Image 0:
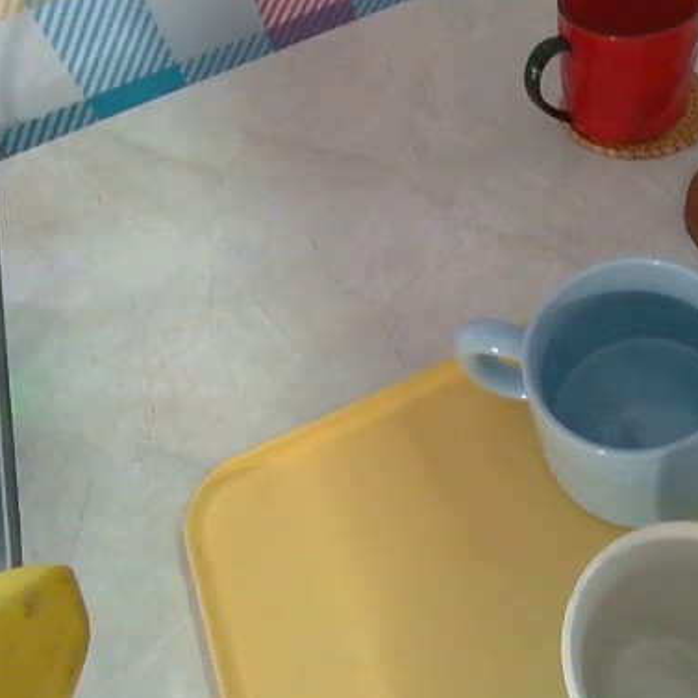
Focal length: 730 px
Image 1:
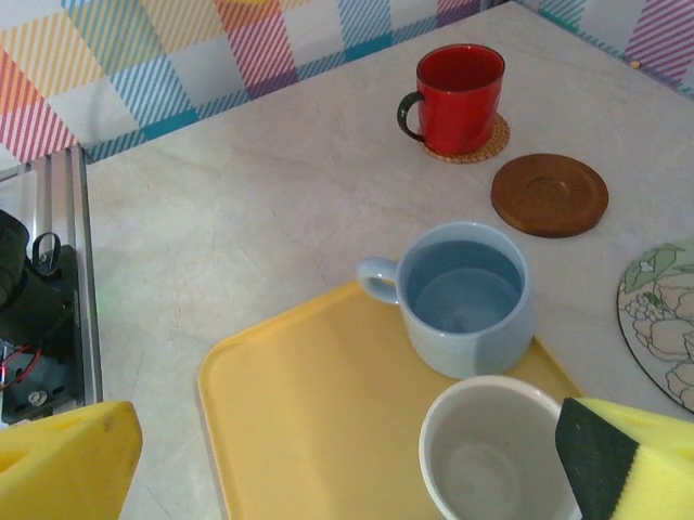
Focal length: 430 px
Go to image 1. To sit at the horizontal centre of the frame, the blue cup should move left.
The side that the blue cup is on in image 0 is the right.
